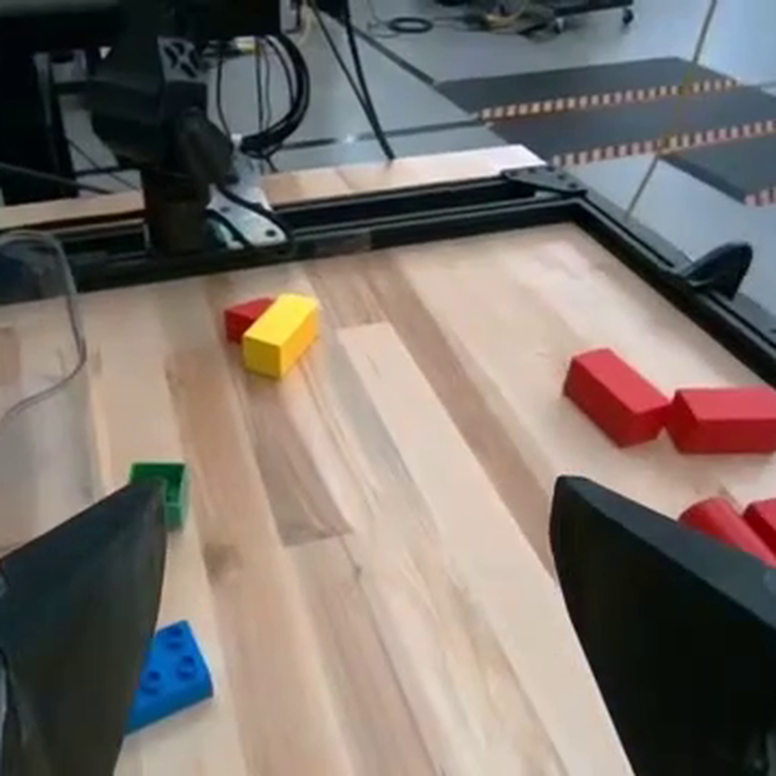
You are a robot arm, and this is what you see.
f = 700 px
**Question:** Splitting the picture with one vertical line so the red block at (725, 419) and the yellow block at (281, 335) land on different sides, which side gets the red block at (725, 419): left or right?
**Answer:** right

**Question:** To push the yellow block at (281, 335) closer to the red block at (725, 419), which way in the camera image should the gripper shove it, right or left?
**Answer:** right

